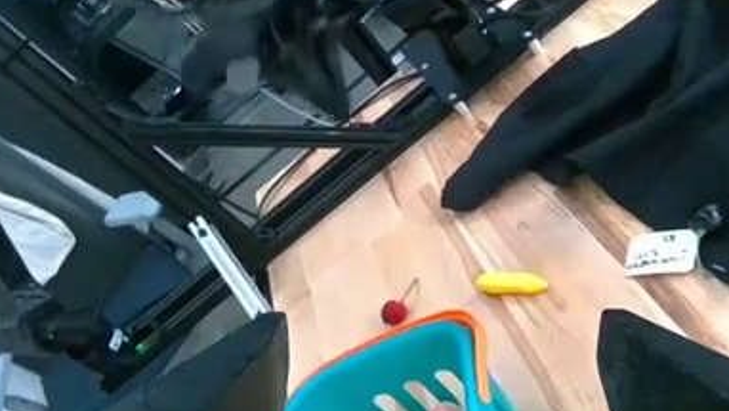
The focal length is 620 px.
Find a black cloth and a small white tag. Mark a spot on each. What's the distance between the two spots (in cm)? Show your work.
Black cloth: at (674, 108), depth ≈ 47.0 cm
Small white tag: at (661, 255), depth ≈ 43.9 cm
Gap in the image plane ≈ 11.3 cm
Depth gap = 47.0 − 43.9 = 3.1 cm
Total distance = √(gap in the image plane² + depth gap²) = √(11.3² + 3.1²) = 11.7 cm
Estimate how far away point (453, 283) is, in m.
0.56
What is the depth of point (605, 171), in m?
0.49
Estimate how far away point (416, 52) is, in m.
0.80
